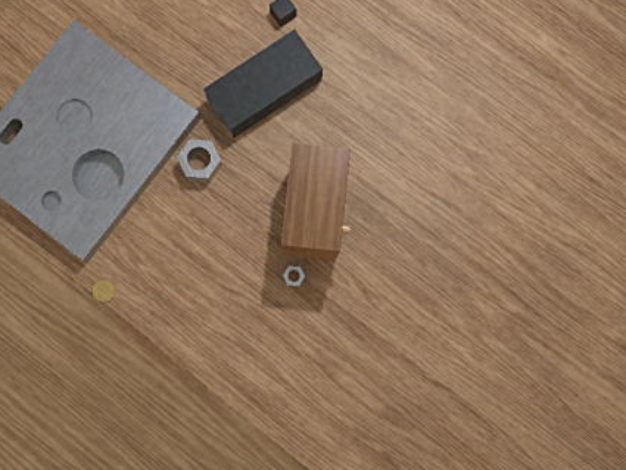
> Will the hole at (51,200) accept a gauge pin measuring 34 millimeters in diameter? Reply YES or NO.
NO
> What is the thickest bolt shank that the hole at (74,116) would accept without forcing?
37 millimeters
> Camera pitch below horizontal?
81 degrees
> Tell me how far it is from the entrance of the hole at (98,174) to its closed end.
19 millimeters
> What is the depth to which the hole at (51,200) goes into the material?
8 millimeters
